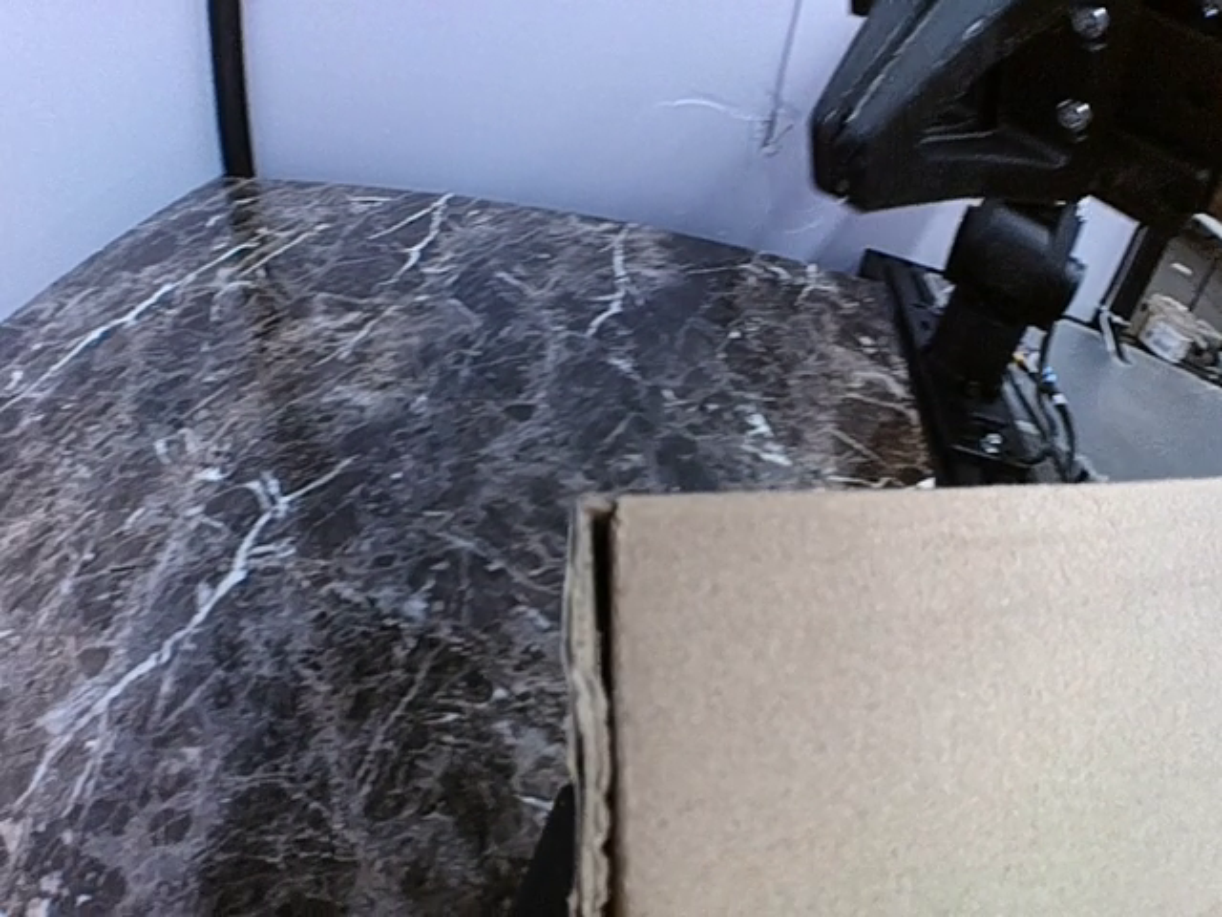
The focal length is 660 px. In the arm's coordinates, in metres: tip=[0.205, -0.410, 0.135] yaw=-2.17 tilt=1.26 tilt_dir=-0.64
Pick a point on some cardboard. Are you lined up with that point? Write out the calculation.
Cardboard: at (913, 702)
Going straight down, the gripper lands at: (610, 809)
Offset right in the picture ≈ 0.019 m
Offset up in the picture ≈ -0.010 m (as if seen from straight overhead; perspective puts the point's pixel above the landing spot)
Picture right, in the arm's axes = (cos(yaw), sin(yaw)) = (cos(-2.17), sin(-2.17)) = (-0.564, -0.826)
Picture up, in the arm's axes = (-sin(yaw), cos(yaw)) = (0.826, -0.564)
Move = offset right × picture right + offset up × picture up = 0.019 × (-0.564, -0.826) + (-0.010) × (0.826, -0.564) = (-0.019, -0.010) m
Goal = tip + move = (0.205, -0.410) + (-0.019, -0.010) = (0.186, -0.420) m
Length of the move = √((-0.019)² + (-0.010)²) = 0.021 m
Lined up (within 0.02 m)? 0.021 ≥ 0.02, so no
